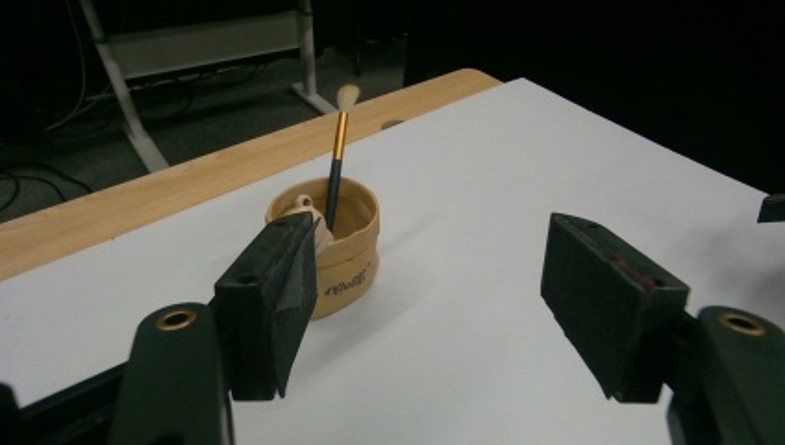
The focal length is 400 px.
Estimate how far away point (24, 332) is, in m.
0.274
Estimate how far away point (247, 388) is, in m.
0.073
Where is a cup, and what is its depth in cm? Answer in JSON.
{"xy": [341, 253], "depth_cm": 26.5}
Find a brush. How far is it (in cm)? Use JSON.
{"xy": [336, 156], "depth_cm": 28.8}
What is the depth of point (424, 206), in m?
0.406
